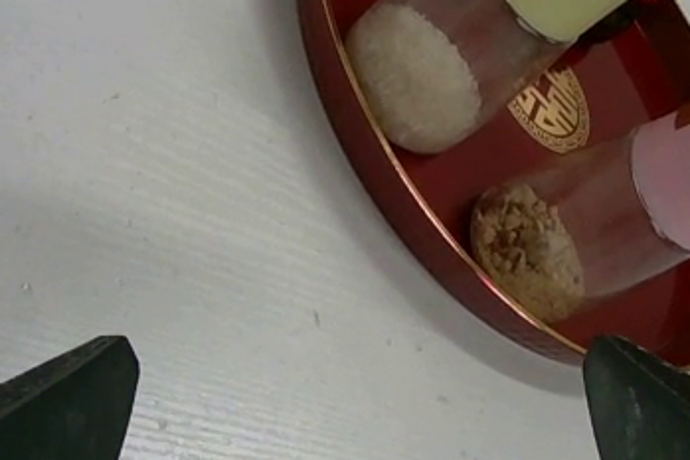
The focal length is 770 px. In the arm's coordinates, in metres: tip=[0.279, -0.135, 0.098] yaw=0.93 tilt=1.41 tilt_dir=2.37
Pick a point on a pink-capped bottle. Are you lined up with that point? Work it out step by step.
Pink-capped bottle: at (617, 212)
Going straight down, the gripper lands at: (163, 445)
Gap right in the image: about 0.121 m
Gap up in the image: about 0.085 m
Image right, in the arm's axes = (cos(yaw), sin(yaw)) = (cos(0.93), sin(0.93)) = (0.598, 0.802)
Image up, in the arm's axes = (-sin(yaw), cos(yaw)) = (-0.802, 0.598)
Move = gap right * image right + gap up * image up = 0.121 * (0.598, 0.802) + 0.085 * (-0.802, 0.598) = (0.004, 0.148) m
Goal = tip + move = (0.279, -0.135) + (0.004, 0.148) = (0.283, 0.013) m
Distance to move = sqrt(0.004^2 + 0.148^2) = 0.148 m
Lined up (within 0.02 m)? 0.148 >= 0.02, so no
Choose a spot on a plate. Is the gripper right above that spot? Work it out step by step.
Plate: at (629, 79)
Going straight down, the gripper lands at: (163, 445)
Gap right in the image: about 0.247 m
Gap up in the image: about 0.253 m
Image right, in the arm's axes = (cos(yaw), sin(yaw)) = (cos(0.93), sin(0.93)) = (0.598, 0.802)
Image up, in the arm's axes = (-sin(yaw), cos(yaw)) = (-0.802, 0.598)
Move = gap right * image right + gap up * image up = 0.247 * (0.598, 0.802) + 0.253 * (-0.802, 0.598) = (-0.055, 0.349) m
Goal = tip + move = (0.279, -0.135) + (-0.055, 0.349) = (0.224, 0.214) m
Distance to move = sqrt((-0.055)^2 + 0.349^2) = 0.353 m
Lined up (within 0.02 m)? 0.353 >= 0.02, so no
